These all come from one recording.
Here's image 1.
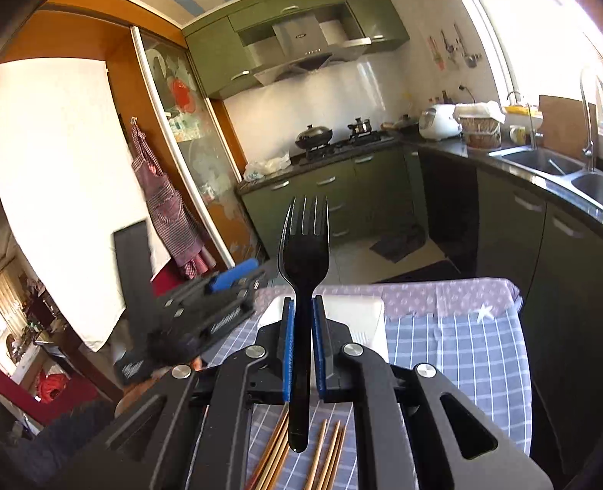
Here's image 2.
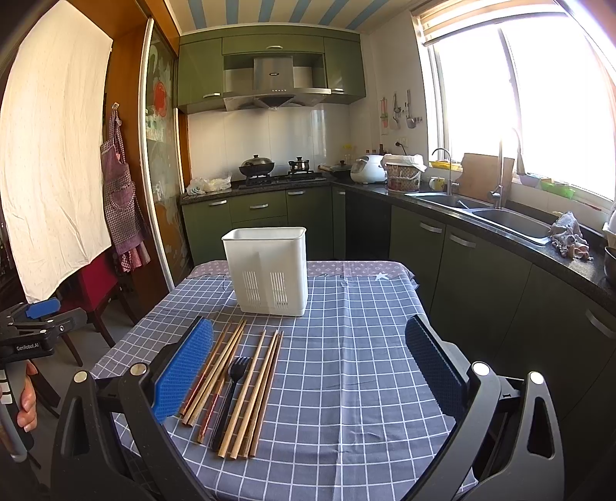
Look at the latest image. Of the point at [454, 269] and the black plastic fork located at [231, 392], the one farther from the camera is the point at [454, 269].
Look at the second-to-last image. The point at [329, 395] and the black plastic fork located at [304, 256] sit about 8.5 centimetres from each other.
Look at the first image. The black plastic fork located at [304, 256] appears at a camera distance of 13.9 centimetres.
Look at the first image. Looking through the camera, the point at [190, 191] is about 114.9 centimetres away.
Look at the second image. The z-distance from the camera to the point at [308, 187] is 193.9 centimetres.
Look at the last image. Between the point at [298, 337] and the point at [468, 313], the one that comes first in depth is the point at [298, 337].
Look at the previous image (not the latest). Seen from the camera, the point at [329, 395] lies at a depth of 6.5 centimetres.
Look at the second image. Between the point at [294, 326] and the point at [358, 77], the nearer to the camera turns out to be the point at [294, 326].
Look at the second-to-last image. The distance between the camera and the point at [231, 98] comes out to 186.2 centimetres.
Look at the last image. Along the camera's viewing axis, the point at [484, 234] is 62.0 centimetres out.
